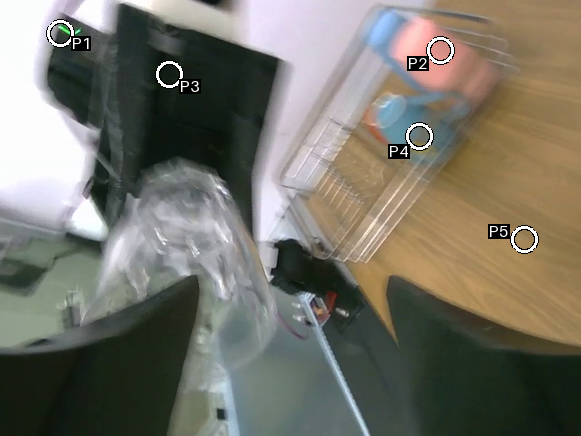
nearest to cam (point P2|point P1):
point P1
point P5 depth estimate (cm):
42.8
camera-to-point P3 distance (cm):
19.5
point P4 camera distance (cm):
48.9
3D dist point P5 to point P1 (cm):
50.1
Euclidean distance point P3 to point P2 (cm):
39.8
